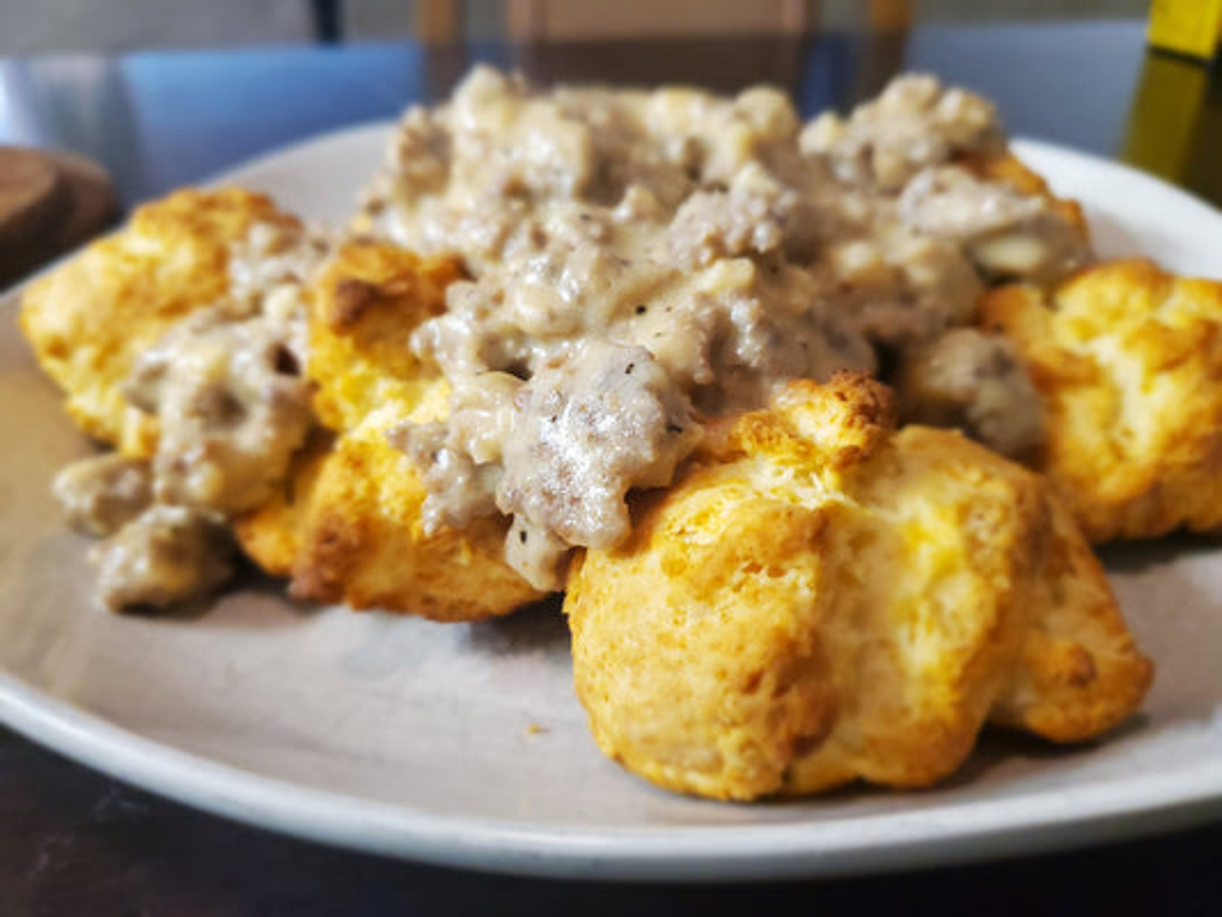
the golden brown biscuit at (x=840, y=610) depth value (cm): 23.8
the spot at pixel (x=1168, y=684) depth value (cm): 26.0
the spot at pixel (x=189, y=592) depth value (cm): 29.6
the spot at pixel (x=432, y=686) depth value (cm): 27.5
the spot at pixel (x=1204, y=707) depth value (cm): 25.2
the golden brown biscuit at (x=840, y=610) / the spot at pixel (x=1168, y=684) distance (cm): 5.8
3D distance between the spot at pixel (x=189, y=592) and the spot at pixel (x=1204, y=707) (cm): 16.7
